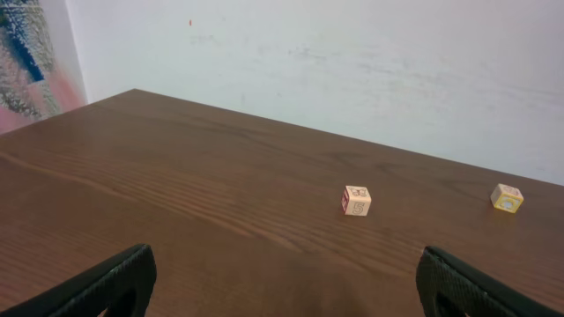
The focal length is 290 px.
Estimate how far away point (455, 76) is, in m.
0.540
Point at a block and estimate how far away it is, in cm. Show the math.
Location: (355, 202)
Opposite edges: (356, 186), (356, 215)
Size in the image = 215 - 186 = 29 px
Real size: about 3.9 cm
Depth = focal length * real size / size in the image = 290 * 3.9 / 29 = 39.0 cm
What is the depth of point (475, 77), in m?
0.530
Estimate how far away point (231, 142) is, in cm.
53.6
